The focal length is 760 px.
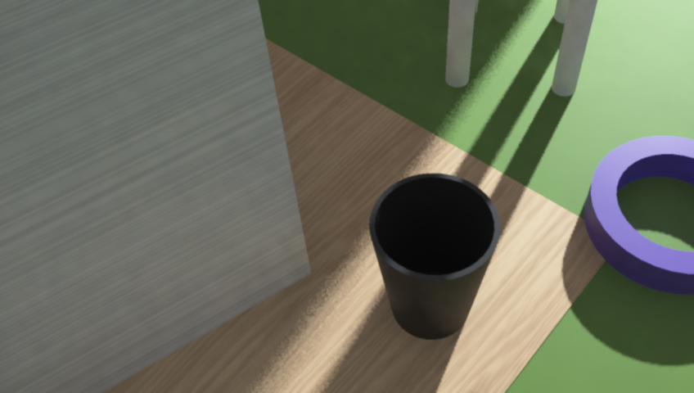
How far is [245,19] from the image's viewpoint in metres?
0.319

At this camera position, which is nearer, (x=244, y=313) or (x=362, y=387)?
(x=362, y=387)

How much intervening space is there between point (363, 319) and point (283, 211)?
91 millimetres

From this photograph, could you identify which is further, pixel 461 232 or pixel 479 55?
pixel 479 55

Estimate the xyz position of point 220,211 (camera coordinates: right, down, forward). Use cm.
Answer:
(-6.6, 0.8, 39.6)

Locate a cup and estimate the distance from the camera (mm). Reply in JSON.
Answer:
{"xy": [433, 243], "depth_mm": 460}

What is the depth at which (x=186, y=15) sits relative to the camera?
302 mm

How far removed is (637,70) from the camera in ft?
1.906

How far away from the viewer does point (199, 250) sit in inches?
16.10

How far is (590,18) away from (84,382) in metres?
0.393

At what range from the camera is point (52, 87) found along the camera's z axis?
0.290m

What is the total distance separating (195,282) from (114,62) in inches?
6.42

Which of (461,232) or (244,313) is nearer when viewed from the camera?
(461,232)

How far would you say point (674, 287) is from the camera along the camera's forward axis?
1.508ft

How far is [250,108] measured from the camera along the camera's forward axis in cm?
35.7

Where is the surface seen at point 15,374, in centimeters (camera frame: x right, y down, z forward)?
(-17.1, 9.2, 39.4)

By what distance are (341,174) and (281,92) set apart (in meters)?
0.096

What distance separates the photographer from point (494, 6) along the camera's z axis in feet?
2.085
